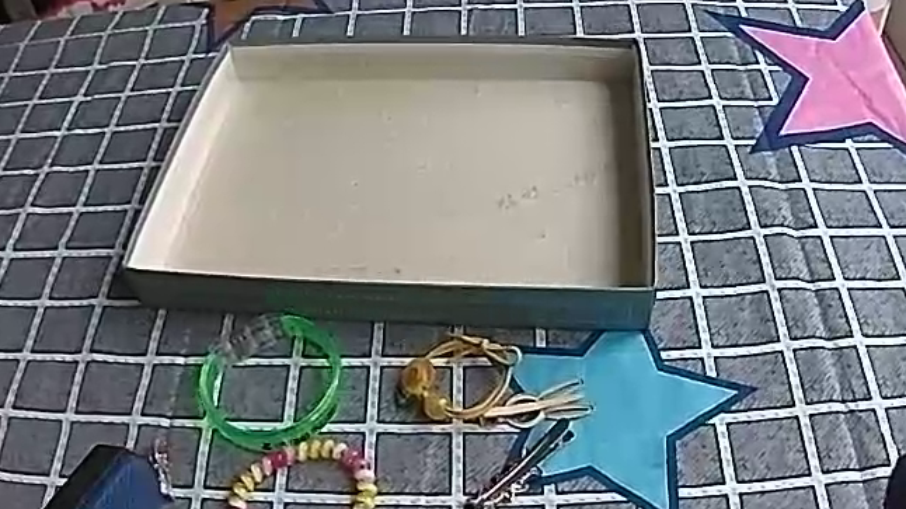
To fit around the shallow rectangular tray, the fingers should spread 30 centimeters.
The z-distance from the camera to the shallow rectangular tray is 52 centimeters.
